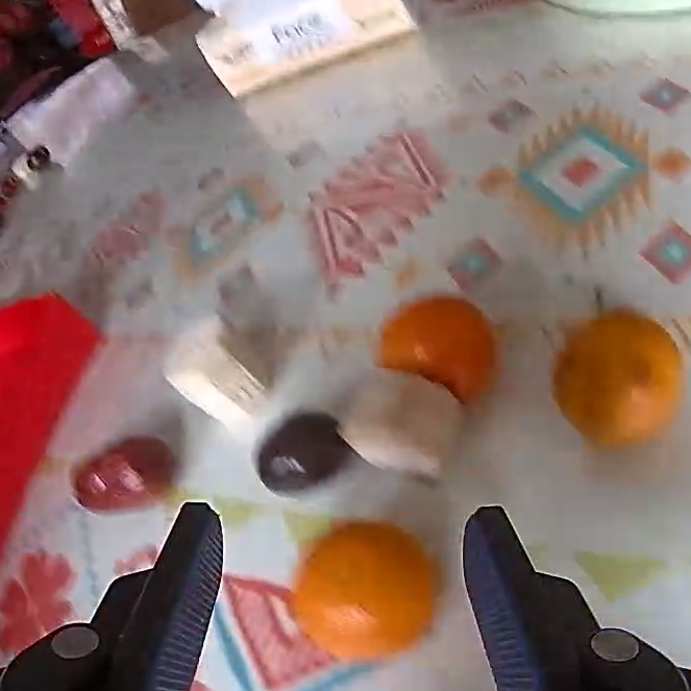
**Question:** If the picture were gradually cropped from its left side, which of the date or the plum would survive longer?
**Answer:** the plum

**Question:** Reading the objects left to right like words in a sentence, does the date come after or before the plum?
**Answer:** before

